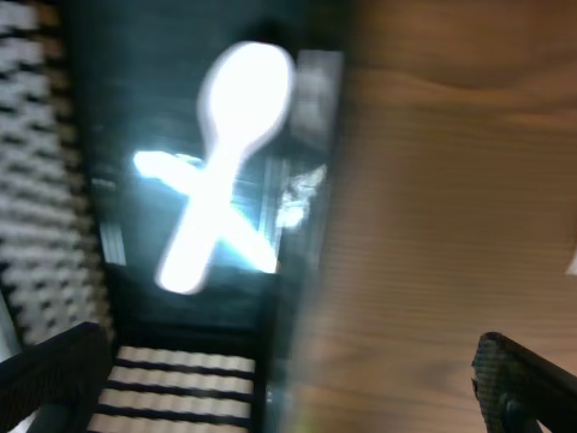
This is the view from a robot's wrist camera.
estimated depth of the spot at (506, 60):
18.3 cm
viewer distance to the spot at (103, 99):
19.5 cm
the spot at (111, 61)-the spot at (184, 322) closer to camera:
the spot at (111, 61)
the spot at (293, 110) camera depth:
19.6 cm
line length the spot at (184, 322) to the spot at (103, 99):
15.6 cm
